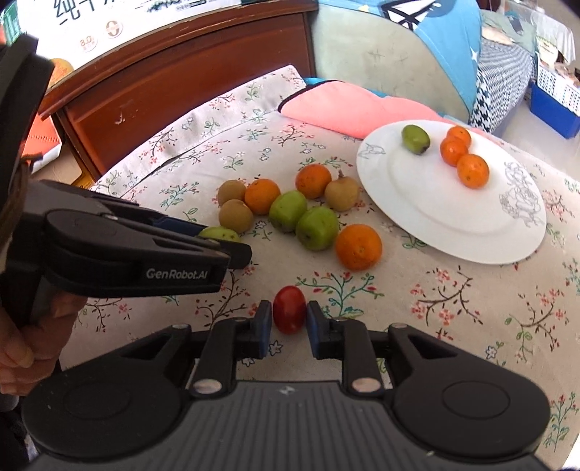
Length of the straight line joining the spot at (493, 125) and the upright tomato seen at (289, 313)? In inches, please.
23.6 inches

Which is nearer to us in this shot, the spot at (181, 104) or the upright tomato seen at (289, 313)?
The upright tomato seen at (289, 313)

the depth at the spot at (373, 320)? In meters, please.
0.161 meters

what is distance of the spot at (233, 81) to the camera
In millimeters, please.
375 millimeters

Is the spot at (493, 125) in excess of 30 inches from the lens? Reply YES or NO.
NO

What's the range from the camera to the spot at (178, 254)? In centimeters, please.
9.8 centimeters

